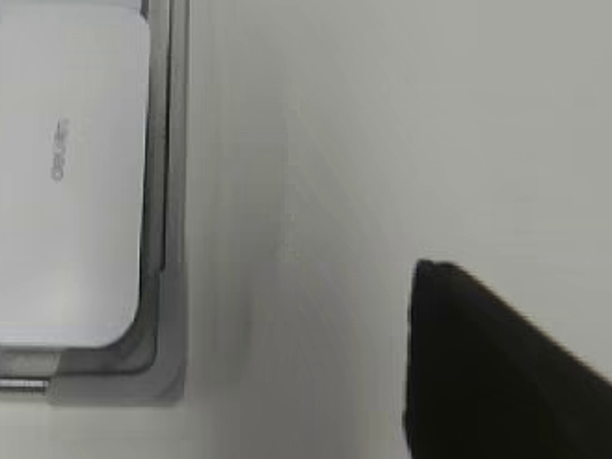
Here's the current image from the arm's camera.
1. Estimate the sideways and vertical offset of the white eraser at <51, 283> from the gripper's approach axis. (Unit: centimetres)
It's 4.0 centimetres to the left and 10.2 centimetres down in the gripper's frame.
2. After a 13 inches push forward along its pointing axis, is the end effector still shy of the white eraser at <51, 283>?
nope
